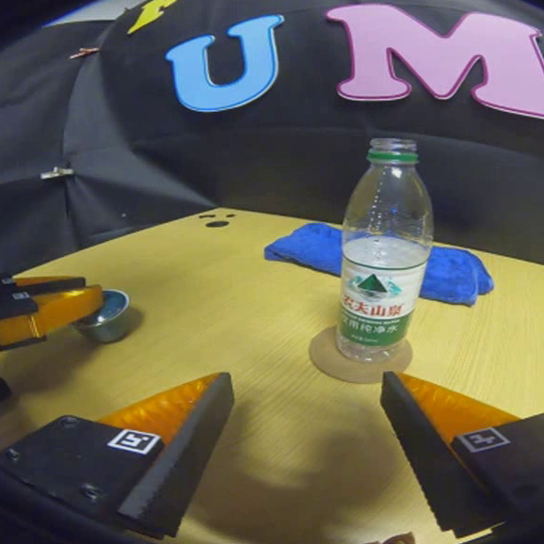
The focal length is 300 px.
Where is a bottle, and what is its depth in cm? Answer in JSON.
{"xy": [391, 220], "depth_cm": 18.0}
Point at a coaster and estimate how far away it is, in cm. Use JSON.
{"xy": [344, 369], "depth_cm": 24.9}
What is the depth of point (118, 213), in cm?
69.8
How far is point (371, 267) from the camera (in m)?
0.20
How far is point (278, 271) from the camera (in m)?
0.42
